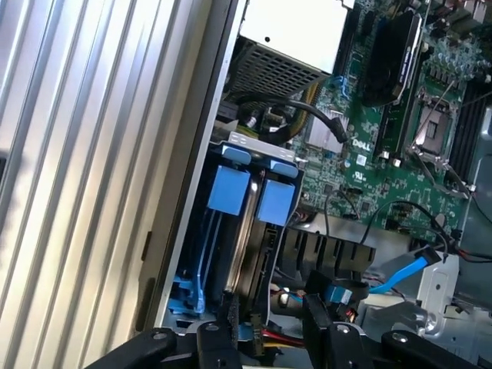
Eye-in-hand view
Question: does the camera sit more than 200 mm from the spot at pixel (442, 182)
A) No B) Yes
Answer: B)

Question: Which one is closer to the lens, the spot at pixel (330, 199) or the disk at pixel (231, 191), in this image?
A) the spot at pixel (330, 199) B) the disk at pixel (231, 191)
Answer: B)

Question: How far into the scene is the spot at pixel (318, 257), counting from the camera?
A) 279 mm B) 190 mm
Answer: A)

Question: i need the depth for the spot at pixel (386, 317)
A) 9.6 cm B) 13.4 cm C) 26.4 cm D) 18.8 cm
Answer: C)

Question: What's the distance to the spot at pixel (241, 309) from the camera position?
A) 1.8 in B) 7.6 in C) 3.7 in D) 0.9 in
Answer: B)

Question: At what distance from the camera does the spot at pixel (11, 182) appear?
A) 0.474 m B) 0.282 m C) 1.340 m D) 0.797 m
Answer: B)

